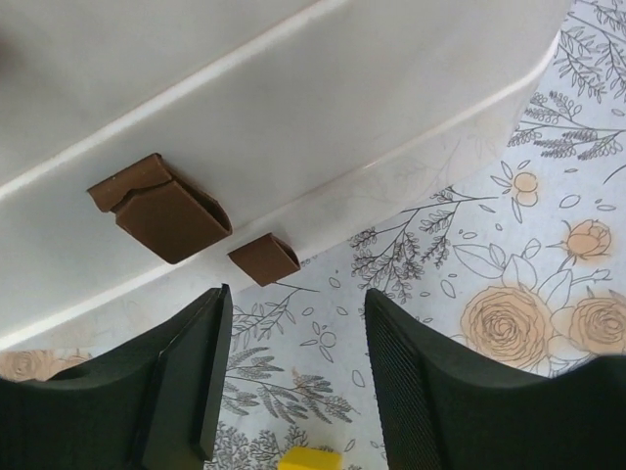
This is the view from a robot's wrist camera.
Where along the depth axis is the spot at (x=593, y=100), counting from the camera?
approximately 21.1 cm
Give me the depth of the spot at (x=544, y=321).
approximately 19.6 cm
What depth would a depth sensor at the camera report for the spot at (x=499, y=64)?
approximately 13.1 cm
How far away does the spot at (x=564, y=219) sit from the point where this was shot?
approximately 20.3 cm
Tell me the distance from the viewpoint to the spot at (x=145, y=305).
approximately 19.3 cm
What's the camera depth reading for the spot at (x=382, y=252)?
approximately 21.9 cm
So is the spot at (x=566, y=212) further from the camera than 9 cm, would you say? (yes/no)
yes
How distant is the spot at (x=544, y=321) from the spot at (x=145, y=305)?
approximately 18.5 cm
